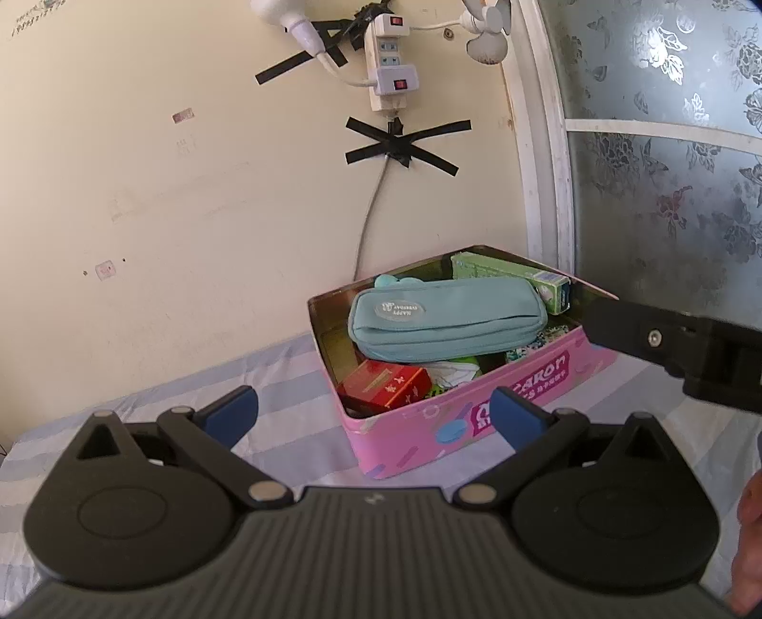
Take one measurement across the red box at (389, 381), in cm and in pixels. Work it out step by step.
True size ≈ 8.7 cm
Edge pixels: (339, 396), (426, 371)
Size in pixels = √((426 - 339)² + (396 - 371)²) = 91 px
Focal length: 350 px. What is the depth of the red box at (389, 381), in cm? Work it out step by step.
Depth = focal length × true size / size in pixels = 350 × 8.7 / 91 = 33.5 cm
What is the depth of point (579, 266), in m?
0.609
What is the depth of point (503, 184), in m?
0.598
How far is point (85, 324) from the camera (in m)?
0.446
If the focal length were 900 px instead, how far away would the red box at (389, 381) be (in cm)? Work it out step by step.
Depth = focal length × true size / size in pixels = 900 × 8.7 / 91 = 86.0 cm
